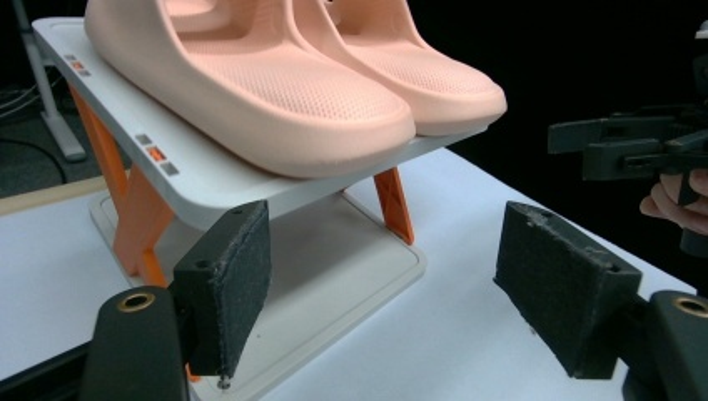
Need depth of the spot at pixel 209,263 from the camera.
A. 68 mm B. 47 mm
A
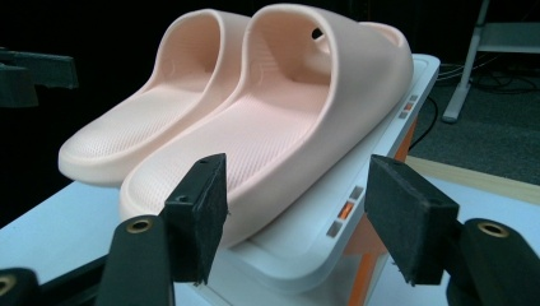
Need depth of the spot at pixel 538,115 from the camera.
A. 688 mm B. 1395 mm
B
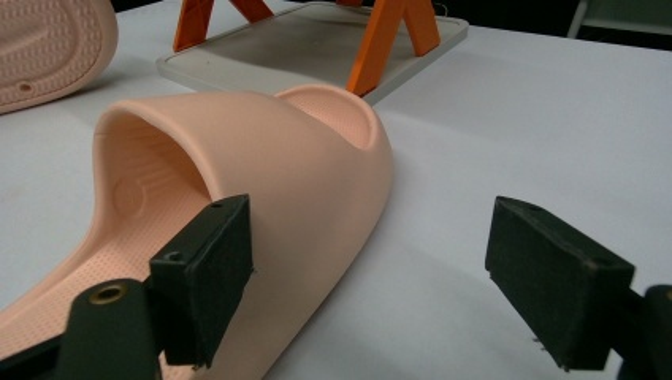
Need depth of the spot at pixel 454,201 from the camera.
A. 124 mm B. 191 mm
B
